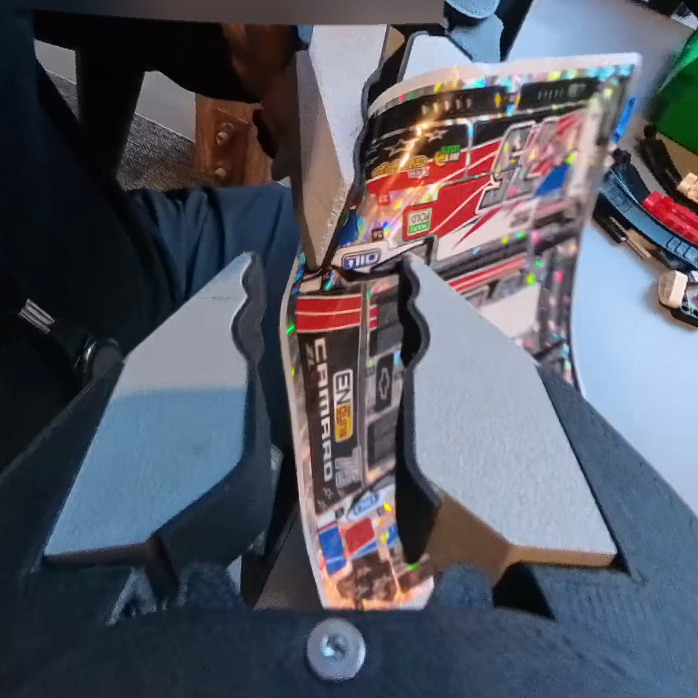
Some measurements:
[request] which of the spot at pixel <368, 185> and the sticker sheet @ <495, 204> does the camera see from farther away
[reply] the sticker sheet @ <495, 204>
